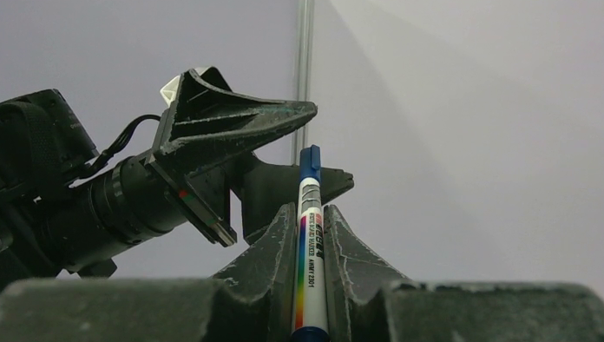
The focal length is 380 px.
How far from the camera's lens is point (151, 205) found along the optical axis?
0.242 metres

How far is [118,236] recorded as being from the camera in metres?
0.251

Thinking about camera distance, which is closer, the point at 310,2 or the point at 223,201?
the point at 223,201

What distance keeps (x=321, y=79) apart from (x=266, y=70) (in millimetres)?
134

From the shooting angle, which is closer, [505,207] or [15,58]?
[15,58]

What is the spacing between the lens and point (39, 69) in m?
0.587

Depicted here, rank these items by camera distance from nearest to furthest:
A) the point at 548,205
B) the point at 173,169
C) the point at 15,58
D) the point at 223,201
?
the point at 173,169
the point at 223,201
the point at 15,58
the point at 548,205

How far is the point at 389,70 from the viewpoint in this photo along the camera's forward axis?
79.1 centimetres

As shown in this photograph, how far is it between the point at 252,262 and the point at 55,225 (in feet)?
0.727

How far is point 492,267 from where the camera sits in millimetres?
686

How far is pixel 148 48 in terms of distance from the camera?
693 millimetres

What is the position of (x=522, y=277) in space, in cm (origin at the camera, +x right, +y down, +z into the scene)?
(39.6, 19.0, 65.5)

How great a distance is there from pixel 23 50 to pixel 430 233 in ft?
2.517

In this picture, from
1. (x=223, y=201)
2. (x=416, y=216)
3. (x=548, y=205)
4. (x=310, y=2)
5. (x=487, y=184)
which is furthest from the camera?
(x=310, y=2)

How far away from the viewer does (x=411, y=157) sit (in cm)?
77.2

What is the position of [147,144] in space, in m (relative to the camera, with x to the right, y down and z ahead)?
(-0.280, -0.049, 0.694)

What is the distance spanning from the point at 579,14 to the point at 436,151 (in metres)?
0.315

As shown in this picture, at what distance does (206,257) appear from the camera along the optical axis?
81.8 cm

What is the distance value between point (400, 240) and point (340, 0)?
0.562 m

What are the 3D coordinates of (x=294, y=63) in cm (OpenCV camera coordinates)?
(-1.7, -26.7, 93.3)

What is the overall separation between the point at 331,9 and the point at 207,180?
30.04 inches

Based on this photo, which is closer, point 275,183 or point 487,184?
point 275,183

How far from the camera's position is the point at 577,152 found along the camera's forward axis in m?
0.584
